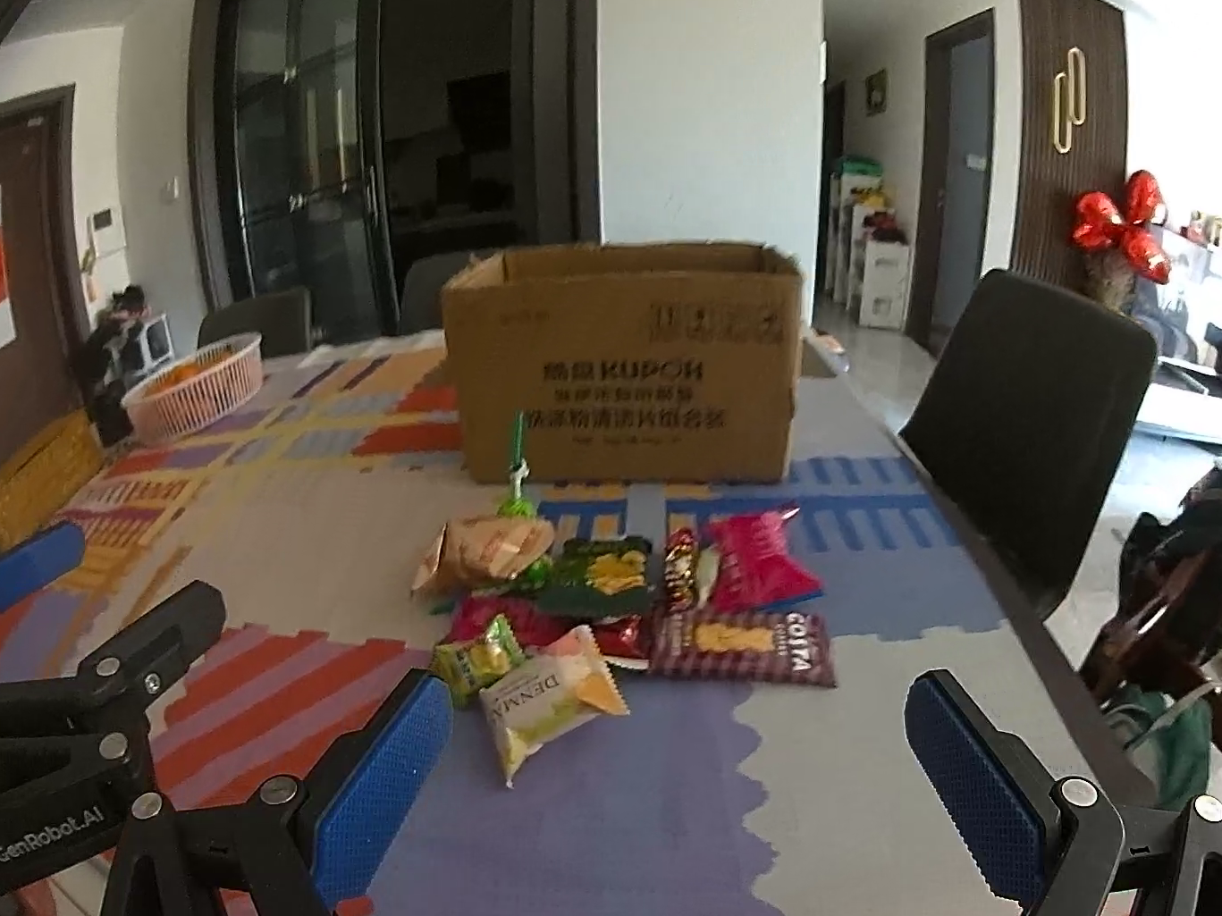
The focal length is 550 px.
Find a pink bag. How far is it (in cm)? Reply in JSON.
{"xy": [757, 569], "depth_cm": 28.7}
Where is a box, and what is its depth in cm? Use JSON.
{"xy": [627, 368], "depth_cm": 33.9}
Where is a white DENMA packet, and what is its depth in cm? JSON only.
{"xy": [552, 703], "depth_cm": 20.3}
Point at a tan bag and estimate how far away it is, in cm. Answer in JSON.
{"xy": [484, 556], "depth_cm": 26.5}
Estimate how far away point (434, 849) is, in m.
0.17
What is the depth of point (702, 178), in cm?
128.7
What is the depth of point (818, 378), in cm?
57.6
